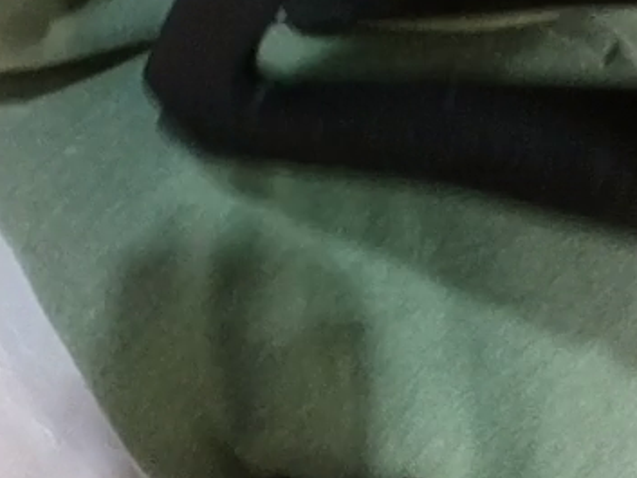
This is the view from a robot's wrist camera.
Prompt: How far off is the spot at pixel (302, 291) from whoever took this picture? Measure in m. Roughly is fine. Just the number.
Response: 0.10

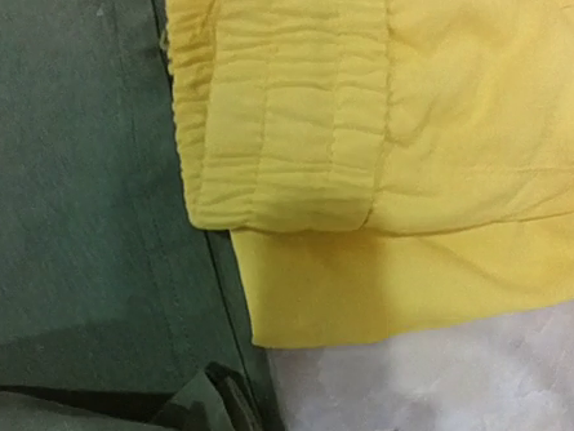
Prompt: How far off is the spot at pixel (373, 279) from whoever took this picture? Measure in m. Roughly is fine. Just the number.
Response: 0.14

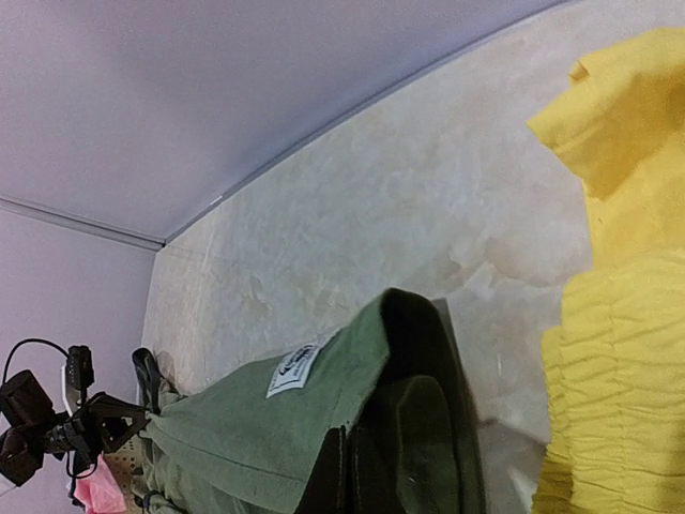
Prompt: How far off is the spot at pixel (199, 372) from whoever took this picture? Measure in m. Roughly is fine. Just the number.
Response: 0.36

